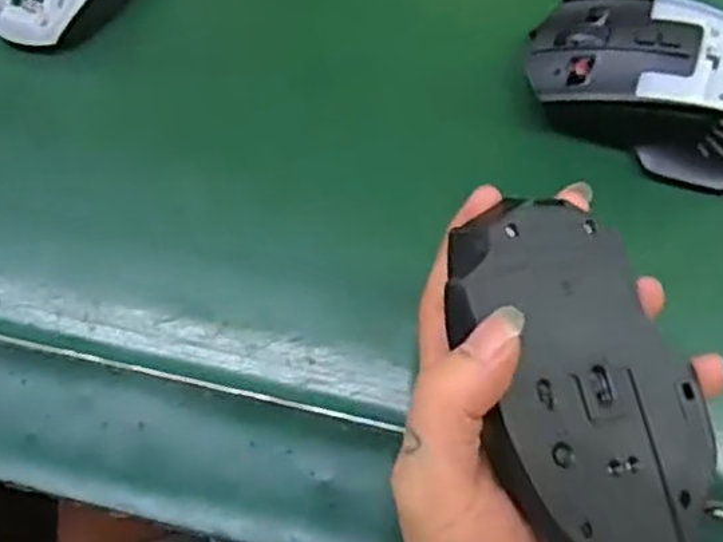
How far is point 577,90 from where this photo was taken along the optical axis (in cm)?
36.7

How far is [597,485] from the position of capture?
262 mm

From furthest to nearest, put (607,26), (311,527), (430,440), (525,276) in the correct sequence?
(607,26) > (311,527) > (525,276) > (430,440)

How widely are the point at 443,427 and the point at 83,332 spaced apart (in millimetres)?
173

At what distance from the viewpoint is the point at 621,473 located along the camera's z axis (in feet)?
0.876

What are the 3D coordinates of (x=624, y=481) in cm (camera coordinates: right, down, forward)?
(7.7, 6.2, 26.6)

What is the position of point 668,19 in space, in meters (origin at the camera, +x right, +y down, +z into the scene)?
(0.123, -0.101, 0.363)

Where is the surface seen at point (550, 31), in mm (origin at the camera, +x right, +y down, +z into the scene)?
(81, -102, 382)

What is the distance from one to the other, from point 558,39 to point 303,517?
21.8cm

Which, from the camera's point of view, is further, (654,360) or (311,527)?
(311,527)

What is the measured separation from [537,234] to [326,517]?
5.00 inches

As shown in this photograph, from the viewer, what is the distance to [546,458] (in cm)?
25.8

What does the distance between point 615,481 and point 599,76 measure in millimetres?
172

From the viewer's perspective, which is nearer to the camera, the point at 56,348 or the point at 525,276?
the point at 525,276

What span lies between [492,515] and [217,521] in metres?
0.112

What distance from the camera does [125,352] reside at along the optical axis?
0.348m

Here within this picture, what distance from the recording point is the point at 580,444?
0.265 m

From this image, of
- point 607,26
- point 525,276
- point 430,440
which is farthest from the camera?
point 607,26

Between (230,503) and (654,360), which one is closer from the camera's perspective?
(654,360)

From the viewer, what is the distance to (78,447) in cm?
32.9

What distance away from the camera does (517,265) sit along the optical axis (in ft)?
0.912

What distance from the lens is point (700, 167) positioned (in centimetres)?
37.1
